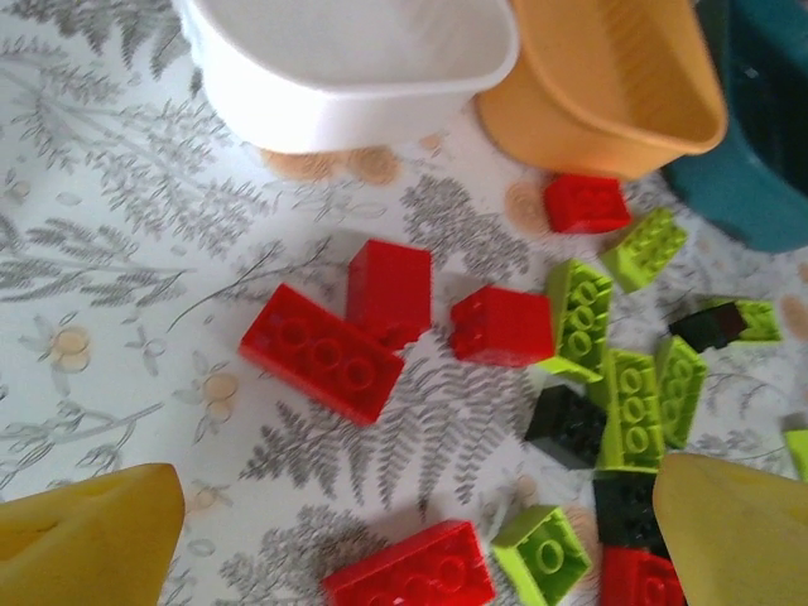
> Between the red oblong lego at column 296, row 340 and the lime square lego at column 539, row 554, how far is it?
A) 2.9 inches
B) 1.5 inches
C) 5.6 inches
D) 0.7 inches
C
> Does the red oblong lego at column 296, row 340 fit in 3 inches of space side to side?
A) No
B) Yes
B
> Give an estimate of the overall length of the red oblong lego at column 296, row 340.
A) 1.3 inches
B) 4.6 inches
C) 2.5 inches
C
